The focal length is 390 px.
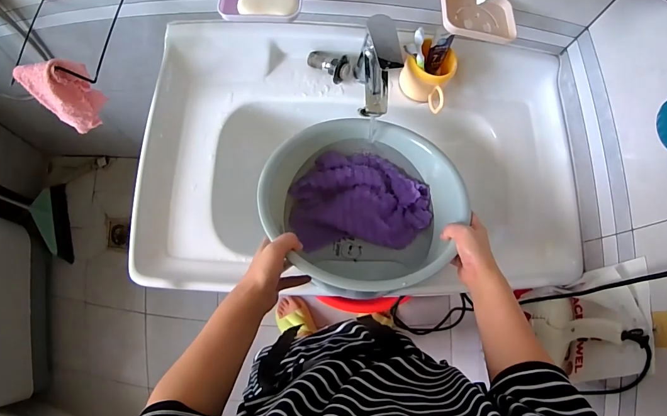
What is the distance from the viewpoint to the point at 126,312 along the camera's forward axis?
1.262m

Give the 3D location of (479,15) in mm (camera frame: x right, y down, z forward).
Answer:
(227, -304, 524)

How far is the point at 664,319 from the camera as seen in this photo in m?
0.398

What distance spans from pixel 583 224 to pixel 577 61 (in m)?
0.324

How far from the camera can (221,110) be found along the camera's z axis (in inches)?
26.17

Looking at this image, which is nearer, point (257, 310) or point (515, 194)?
point (257, 310)

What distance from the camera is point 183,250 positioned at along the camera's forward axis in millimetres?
621

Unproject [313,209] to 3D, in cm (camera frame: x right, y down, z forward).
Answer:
(-3.3, 0.3, 64.2)

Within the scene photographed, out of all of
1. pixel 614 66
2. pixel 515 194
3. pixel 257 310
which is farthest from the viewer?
pixel 515 194

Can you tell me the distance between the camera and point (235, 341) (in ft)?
1.343

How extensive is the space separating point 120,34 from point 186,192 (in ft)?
1.539

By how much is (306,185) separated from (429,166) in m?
0.207

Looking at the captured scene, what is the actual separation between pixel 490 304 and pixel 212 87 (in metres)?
0.588

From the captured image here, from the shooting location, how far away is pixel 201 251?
622 millimetres

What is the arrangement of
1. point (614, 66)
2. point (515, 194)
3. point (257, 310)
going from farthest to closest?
point (515, 194)
point (614, 66)
point (257, 310)

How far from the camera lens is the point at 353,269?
62.1 cm

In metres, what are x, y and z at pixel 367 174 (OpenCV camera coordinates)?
(0.058, -0.058, 0.655)

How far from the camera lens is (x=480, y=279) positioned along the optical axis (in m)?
0.460

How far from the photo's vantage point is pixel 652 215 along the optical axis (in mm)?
434

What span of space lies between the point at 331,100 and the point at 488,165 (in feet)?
1.062

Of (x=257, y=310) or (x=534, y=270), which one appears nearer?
(x=257, y=310)

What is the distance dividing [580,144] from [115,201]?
158.8cm
